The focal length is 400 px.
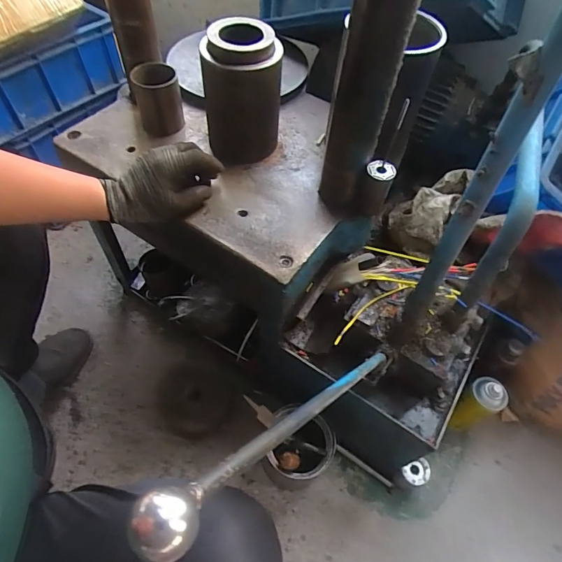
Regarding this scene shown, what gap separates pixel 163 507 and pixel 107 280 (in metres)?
0.93

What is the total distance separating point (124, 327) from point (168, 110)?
1.733 ft

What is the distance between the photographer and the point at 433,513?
75.7cm

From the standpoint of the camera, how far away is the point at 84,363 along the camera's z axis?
87.4 centimetres

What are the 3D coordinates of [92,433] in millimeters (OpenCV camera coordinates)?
(-383, 309, 805)

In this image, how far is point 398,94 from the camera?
54.3cm

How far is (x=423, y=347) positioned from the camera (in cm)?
56.9

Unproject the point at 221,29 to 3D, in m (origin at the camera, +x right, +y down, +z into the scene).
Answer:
(-0.080, -0.337, 0.532)

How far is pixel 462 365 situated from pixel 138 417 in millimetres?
642

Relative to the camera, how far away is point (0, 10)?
71.1 cm

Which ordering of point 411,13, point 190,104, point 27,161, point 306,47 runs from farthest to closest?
point 306,47, point 190,104, point 27,161, point 411,13

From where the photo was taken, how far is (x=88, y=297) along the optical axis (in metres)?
0.98

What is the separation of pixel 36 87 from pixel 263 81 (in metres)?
0.61

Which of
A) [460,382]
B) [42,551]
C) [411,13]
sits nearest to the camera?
[42,551]

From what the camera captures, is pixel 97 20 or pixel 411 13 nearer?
pixel 411 13

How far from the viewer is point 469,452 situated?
2.681 ft

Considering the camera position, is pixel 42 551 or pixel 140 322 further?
pixel 140 322

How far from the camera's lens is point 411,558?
2.352ft

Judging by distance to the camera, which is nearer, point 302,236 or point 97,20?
point 302,236

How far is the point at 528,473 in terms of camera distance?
80.3 centimetres

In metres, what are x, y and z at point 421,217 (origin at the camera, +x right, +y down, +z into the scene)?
(0.235, -0.106, 0.664)

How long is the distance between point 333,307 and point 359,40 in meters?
0.43

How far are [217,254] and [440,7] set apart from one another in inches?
19.26
